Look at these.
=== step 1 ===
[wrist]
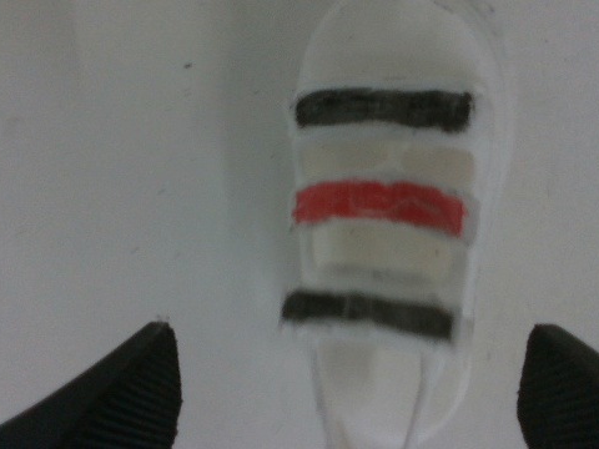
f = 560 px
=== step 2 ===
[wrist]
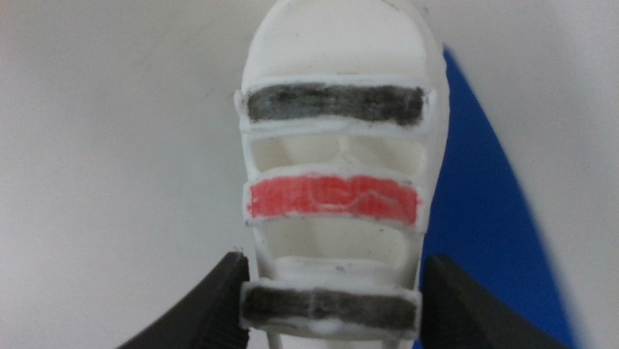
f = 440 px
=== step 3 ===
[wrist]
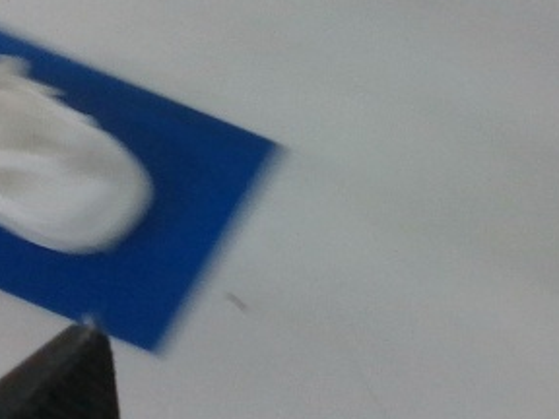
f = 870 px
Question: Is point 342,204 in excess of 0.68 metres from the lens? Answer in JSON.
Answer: {"result": false}

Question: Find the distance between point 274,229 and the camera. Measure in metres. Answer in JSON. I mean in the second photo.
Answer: {"result_m": 0.096}

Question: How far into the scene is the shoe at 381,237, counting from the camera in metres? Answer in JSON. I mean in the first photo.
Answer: {"result_m": 0.124}

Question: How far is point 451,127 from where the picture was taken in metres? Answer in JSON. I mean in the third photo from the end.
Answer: {"result_m": 0.124}

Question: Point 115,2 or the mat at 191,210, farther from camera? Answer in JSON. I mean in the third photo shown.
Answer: {"result": "point 115,2"}

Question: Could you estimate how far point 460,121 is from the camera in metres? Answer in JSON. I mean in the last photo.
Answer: {"result_m": 0.380}

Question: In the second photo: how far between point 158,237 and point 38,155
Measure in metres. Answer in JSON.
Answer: {"result_m": 0.057}

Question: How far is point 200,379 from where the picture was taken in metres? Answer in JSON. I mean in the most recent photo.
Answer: {"result_m": 0.319}

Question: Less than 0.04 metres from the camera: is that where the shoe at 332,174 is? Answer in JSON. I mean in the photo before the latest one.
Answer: {"result": false}

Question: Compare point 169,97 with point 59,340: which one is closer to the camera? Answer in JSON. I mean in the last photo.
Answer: {"result": "point 59,340"}

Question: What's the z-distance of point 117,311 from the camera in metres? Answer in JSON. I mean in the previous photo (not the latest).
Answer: {"result_m": 0.189}

